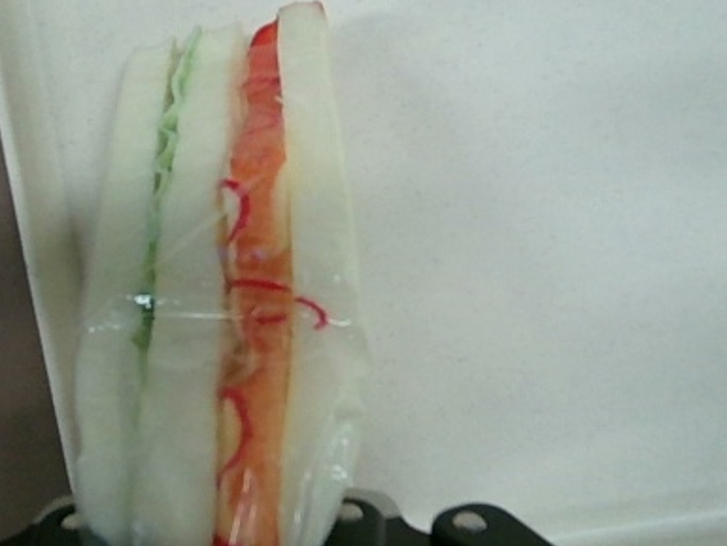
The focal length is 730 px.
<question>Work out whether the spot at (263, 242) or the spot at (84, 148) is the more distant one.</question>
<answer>spot at (84, 148)</answer>
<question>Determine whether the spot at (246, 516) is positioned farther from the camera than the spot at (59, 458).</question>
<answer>no</answer>
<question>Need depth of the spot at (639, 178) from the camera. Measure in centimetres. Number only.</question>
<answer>21.8</answer>
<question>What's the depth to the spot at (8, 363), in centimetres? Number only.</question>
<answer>21.3</answer>
